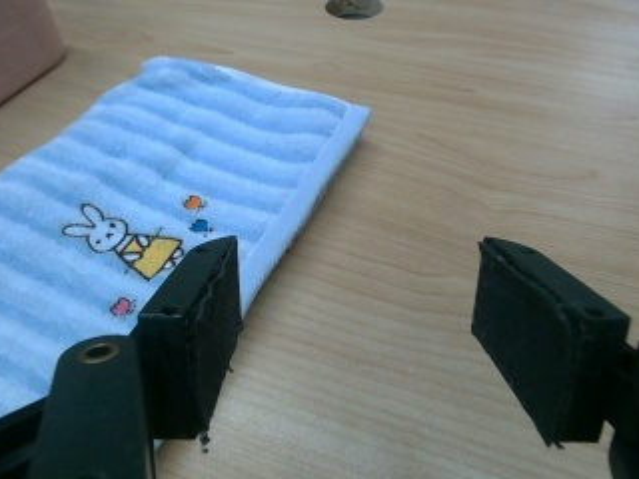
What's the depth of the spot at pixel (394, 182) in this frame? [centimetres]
23.2 centimetres
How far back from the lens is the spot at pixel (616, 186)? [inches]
8.9 inches
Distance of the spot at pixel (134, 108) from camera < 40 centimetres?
yes
